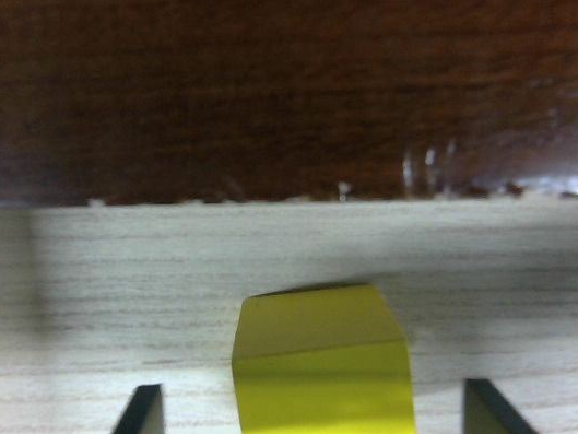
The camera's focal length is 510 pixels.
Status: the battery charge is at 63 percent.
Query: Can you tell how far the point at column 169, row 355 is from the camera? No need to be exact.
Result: about 7 inches
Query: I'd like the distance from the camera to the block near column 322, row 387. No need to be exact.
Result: about 5 inches
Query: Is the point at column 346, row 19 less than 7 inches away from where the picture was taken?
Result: yes
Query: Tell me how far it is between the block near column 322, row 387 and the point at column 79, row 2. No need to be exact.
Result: about 4 inches
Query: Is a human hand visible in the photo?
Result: No, it is not.
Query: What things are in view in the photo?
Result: In view are a yellow block, a dark brown wooden piece, a pale wood-grained surface and the dark tips of the gripper.
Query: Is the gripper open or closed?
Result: The gripper is open.
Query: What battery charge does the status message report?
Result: The status message reports a battery charge of 63 percent.
